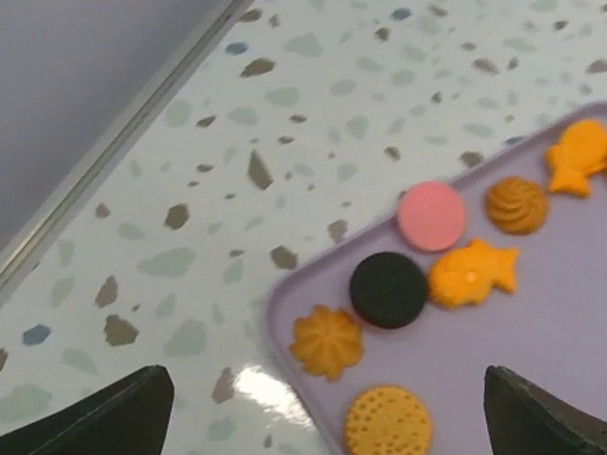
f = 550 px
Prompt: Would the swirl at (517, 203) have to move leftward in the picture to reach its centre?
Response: yes

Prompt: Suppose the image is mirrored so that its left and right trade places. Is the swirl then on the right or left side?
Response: left

